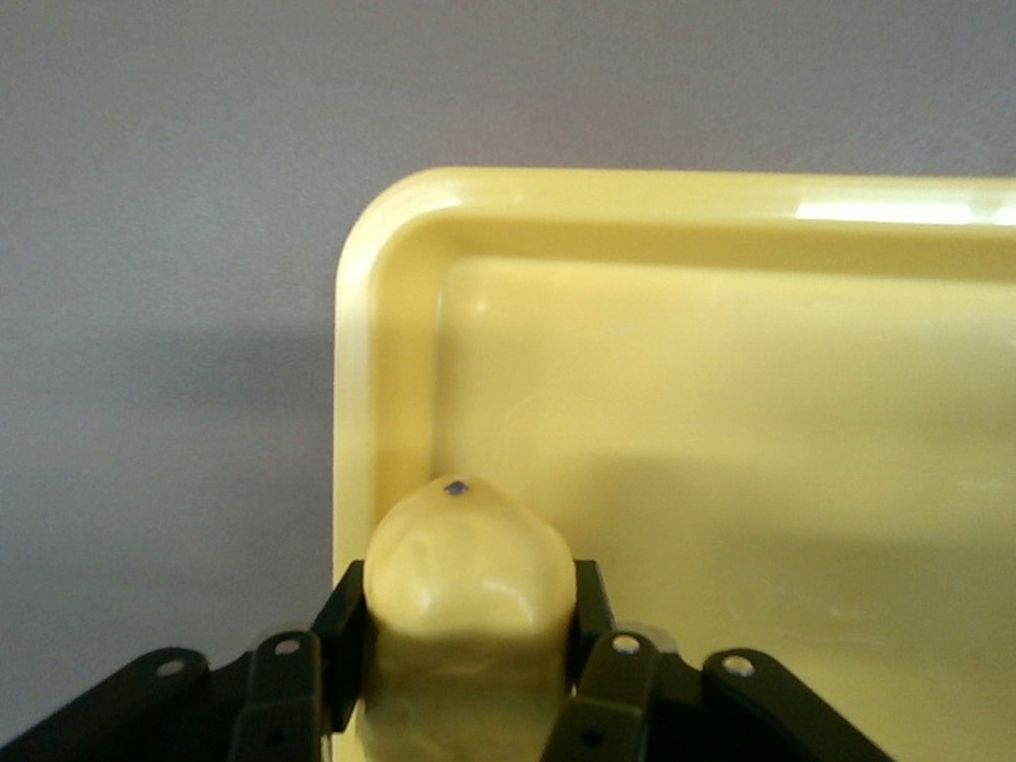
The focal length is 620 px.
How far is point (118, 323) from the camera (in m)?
0.254
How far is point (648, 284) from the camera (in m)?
0.203
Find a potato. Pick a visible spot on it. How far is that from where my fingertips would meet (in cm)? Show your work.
Where the fingertips would meet: pixel (474, 620), depth ≈ 16.4 cm
Potato: pixel (465, 596), depth ≈ 12.9 cm
Forward = object depth - fingertip depth = 12.9 - 16.4 = -3.5 cm
Right of the fingertips ≈ 0.1 cm
Down from the fingertips ≈ -1.9 cm
Distance = √(forward² + right² + down²) = √((-3.5)² + 0.1² + (-1.9)²) = 4.0 cm
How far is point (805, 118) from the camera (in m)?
0.185
